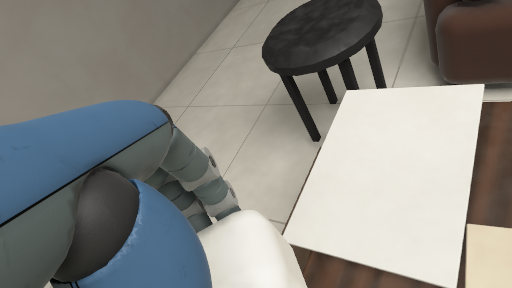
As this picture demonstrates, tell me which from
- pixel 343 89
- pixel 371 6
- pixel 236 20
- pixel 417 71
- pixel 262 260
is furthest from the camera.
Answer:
pixel 236 20

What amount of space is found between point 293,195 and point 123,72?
1497 millimetres

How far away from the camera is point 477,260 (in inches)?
18.95

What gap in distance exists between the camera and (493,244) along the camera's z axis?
1.594 feet

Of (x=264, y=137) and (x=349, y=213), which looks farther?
(x=264, y=137)

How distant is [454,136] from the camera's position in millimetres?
632

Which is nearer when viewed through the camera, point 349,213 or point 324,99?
point 349,213

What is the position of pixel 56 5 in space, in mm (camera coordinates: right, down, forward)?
(-1089, -756, 1798)

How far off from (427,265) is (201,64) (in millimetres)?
2141

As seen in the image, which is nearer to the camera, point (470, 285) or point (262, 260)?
point (262, 260)

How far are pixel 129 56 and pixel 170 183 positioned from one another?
2.111 metres

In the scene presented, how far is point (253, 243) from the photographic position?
23.6cm

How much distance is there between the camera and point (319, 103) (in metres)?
1.499

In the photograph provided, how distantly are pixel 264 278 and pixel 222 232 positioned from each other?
52 millimetres

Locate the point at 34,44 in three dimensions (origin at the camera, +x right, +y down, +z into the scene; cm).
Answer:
(-116.1, -52.1, 172.6)

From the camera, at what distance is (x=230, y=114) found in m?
1.772

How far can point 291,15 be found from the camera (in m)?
1.153

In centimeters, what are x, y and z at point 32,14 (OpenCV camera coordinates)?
(-116.1, -67.3, 171.2)

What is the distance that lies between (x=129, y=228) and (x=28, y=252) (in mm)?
32

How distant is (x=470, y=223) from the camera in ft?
1.721

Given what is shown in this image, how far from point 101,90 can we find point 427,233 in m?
1.982

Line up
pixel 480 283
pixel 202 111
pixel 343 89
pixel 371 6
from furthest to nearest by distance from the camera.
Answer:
pixel 202 111 → pixel 343 89 → pixel 371 6 → pixel 480 283

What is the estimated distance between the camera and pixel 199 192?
264 mm
